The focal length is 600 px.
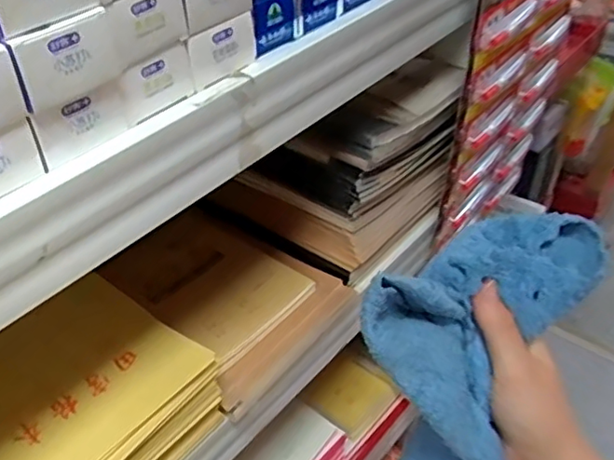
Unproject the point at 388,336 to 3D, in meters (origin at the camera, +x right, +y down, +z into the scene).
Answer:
(0.042, 0.055, 0.312)

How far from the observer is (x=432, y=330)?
336mm

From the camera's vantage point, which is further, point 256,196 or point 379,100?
point 256,196

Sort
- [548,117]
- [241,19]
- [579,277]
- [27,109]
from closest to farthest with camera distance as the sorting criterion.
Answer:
[27,109] < [579,277] < [241,19] < [548,117]

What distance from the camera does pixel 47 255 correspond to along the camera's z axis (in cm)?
30.2

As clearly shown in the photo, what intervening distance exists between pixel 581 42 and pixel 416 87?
2.519ft

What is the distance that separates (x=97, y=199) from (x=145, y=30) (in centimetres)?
9.6

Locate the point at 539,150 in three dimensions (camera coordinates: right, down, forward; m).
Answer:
(0.485, -0.166, 1.305)

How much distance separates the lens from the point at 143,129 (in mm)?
335

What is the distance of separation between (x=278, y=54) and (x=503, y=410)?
0.261 m

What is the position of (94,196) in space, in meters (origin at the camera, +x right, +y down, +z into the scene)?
(-0.116, -0.018, 0.319)

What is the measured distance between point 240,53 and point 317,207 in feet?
0.841

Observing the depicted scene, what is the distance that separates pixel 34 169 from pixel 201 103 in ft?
0.339

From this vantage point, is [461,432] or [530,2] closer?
[461,432]

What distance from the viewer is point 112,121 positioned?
32.3 centimetres

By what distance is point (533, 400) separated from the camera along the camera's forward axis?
32.3cm

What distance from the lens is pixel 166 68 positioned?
34.1 cm

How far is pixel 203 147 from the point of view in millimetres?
365

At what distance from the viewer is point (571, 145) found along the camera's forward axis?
1417 mm

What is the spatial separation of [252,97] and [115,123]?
97mm

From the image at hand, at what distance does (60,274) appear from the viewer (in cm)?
31.1

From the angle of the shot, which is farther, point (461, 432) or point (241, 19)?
point (241, 19)

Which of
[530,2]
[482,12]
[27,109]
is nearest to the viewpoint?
[27,109]
